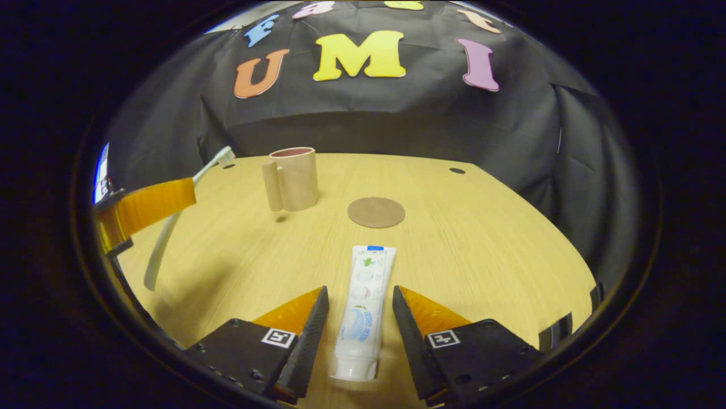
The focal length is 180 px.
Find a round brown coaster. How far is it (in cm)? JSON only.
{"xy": [374, 212], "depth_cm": 27.6}
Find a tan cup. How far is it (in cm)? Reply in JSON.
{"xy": [288, 171], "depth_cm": 23.0}
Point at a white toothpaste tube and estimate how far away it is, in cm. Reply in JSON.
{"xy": [359, 337], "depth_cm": 10.2}
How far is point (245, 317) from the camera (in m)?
0.108
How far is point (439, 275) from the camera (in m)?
0.166
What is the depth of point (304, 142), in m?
0.641
